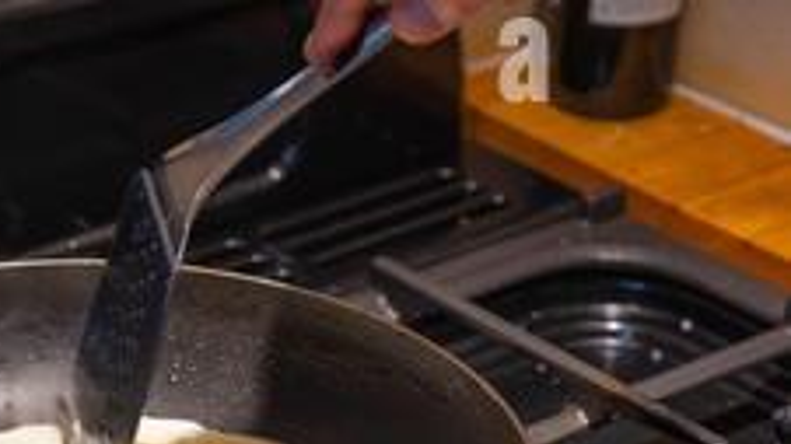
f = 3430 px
The z-distance from the camera to the metal spatula is 109 centimeters.
